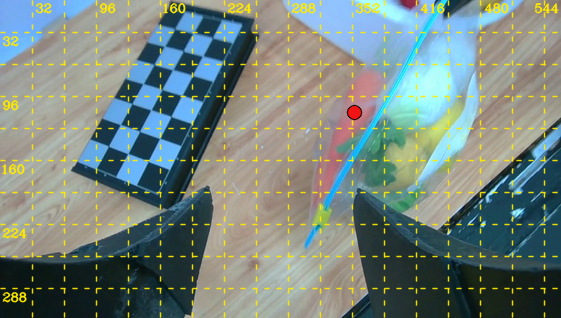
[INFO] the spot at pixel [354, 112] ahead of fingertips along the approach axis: 11 cm
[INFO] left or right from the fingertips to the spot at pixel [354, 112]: right
